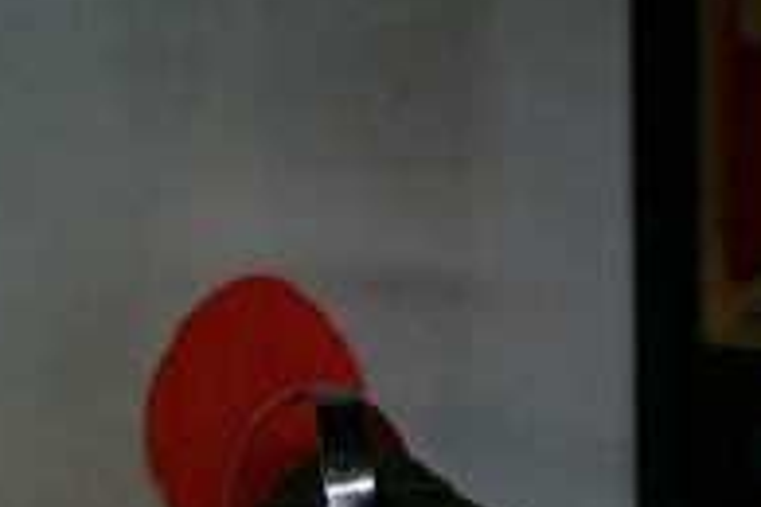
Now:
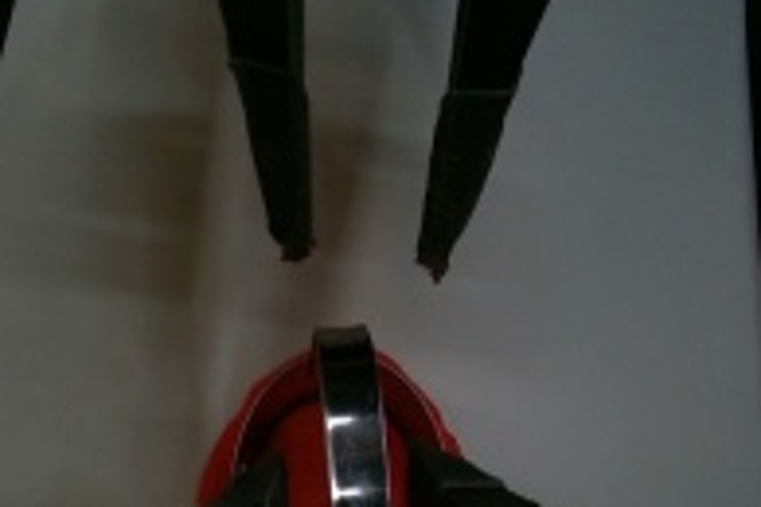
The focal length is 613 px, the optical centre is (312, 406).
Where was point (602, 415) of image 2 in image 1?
[512, 377]
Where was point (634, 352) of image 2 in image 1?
[540, 319]
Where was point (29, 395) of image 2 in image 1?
[42, 420]
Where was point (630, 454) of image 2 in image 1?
[535, 408]
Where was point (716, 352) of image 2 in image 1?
[610, 310]
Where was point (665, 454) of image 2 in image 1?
[564, 404]
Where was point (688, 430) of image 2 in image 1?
[584, 382]
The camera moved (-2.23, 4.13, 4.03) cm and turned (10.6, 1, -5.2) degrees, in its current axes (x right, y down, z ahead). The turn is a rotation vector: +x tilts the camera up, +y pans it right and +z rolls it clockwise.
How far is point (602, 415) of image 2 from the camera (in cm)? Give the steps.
Match in image 1: (512, 377)
Lens distortion: small
With the camera's turn undone = (512, 377) rotated by (-10.6, -1, 5.2) degrees = (499, 509)
Parallax in x = 499 - 602 = -103 px
Pixels from centre = 499 - 312 = 187 px
Depth = (focal length · move right - pixels from centre · move ahead) / parallax = (613 · (-2.23) - 187 · 4.03) / (-103) = (-1366.99 - 753.61) / (-103) = -2120.6 / (-103) = 20.6 cm
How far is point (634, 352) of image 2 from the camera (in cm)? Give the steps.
Match in image 1: (540, 319)
Lens distortion: small, but non-square pixels can throw off triangulation
Depth ≈ 20.7 cm
